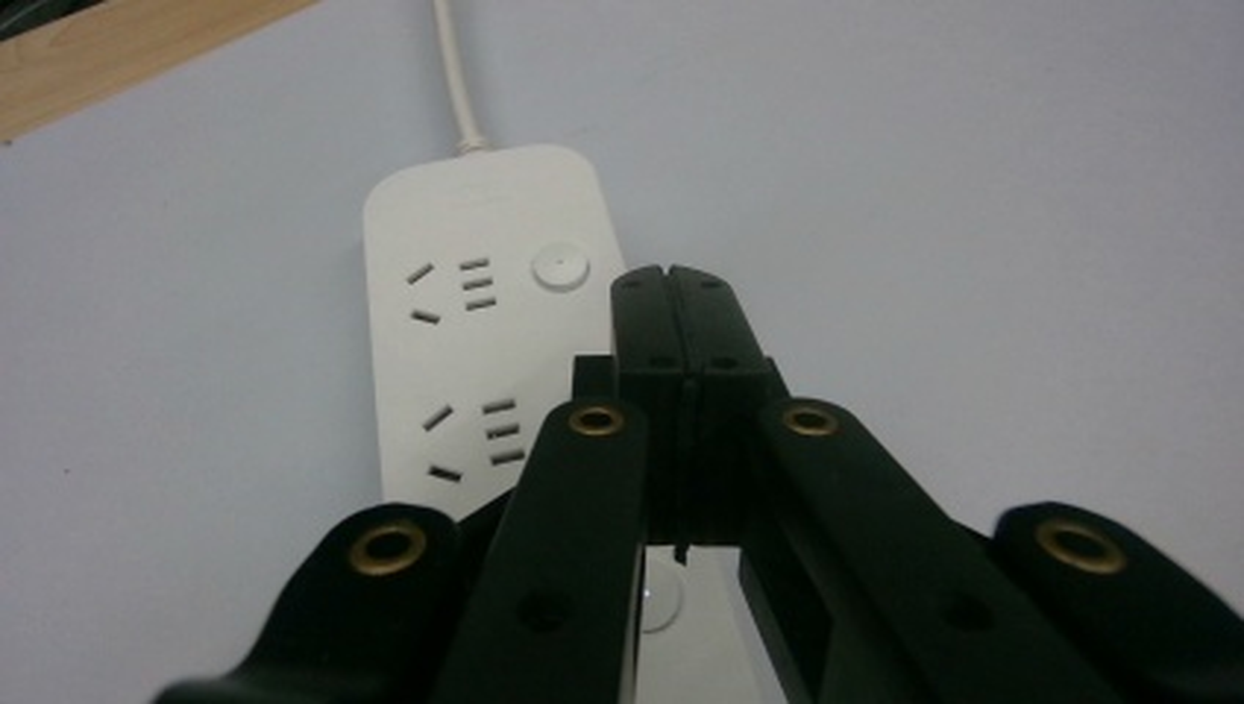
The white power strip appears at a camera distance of 0.17m.
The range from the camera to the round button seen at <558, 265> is 0.17m.
